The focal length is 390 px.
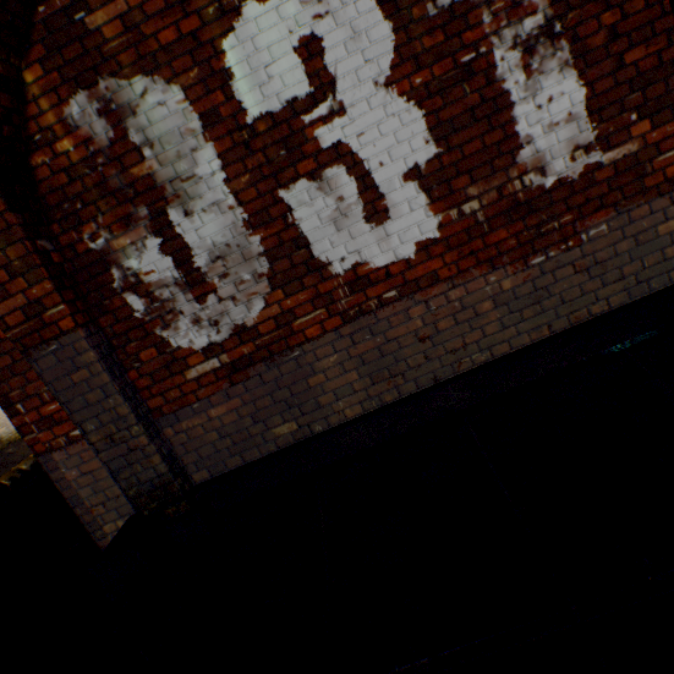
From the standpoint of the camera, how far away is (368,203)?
2.76m

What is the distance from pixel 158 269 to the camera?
9.60 ft

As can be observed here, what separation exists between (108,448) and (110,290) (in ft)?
4.00

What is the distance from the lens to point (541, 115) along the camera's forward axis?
2583mm

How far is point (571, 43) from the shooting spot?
246 centimetres

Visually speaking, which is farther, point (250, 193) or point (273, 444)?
point (273, 444)

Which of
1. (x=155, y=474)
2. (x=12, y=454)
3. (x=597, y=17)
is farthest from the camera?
(x=12, y=454)

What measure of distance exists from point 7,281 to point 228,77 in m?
2.05

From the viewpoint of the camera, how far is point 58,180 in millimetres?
2771

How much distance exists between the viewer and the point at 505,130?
261 cm

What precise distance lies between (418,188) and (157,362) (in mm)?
2387

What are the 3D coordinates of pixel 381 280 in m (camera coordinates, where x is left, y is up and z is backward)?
(-0.33, 0.43, -2.91)

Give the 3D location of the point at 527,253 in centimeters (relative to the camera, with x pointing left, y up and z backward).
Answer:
(-142, 62, -283)

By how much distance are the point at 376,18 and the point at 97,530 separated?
15.2ft

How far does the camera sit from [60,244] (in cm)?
289

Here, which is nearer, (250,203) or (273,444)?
(250,203)

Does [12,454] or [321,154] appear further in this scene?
[12,454]

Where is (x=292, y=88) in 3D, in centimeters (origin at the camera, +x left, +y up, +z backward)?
(29, 168, -258)

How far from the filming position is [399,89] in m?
2.56

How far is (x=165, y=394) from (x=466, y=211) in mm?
2712

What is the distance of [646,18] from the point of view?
7.92 feet

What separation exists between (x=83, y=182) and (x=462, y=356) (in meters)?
3.06

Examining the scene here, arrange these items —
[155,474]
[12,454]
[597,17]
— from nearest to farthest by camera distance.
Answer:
[597,17] → [155,474] → [12,454]
